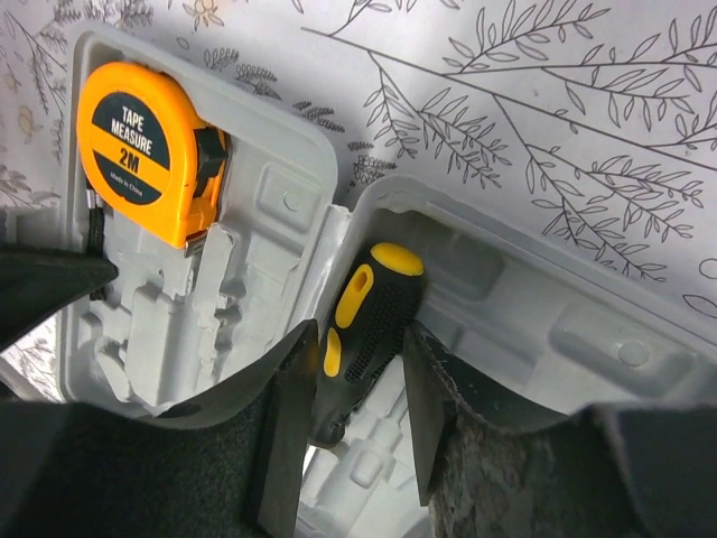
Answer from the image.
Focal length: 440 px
To slide the tape measure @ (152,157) away from the centre of the photo, which side of it should I push, right or left?
right

To tow the tape measure toward the nearer side edge of the picture, do you pull it right?
no

